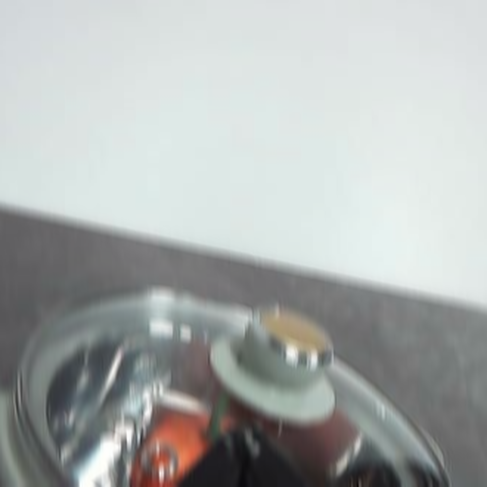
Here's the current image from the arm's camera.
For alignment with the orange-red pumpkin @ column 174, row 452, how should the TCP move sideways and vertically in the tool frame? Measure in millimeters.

37 millimeters to the left and 130 millimeters down to line up with the orange-red pumpkin @ column 174, row 452.

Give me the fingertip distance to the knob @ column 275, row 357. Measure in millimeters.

186 millimeters, roughly.

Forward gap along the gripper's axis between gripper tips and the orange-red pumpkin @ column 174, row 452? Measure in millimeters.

Close to 205 millimeters.

